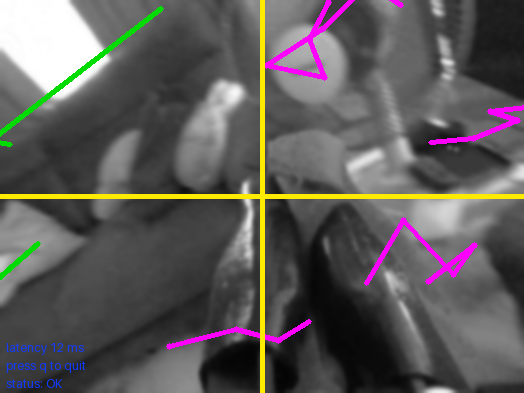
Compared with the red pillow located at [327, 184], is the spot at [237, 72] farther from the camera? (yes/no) yes
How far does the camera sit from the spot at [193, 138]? about 93.6 cm
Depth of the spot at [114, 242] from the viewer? about 100.6 cm
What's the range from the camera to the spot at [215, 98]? about 117.5 cm
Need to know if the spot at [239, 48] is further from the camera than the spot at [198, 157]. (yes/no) no
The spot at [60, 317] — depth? about 93.9 cm
